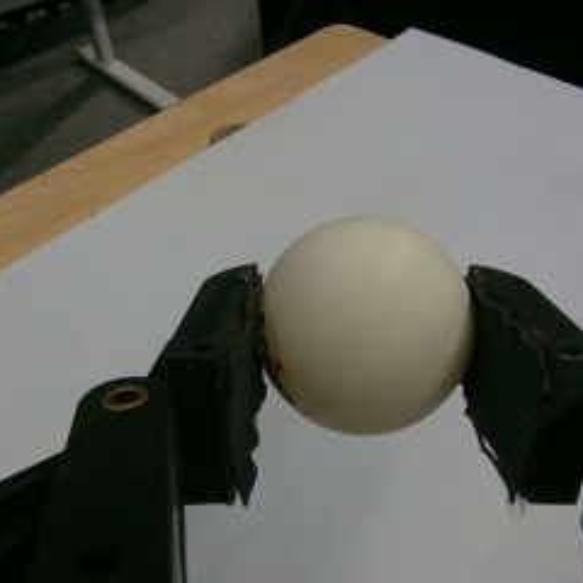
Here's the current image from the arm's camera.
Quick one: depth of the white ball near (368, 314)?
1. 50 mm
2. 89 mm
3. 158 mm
2
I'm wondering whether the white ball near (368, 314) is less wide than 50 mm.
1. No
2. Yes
2
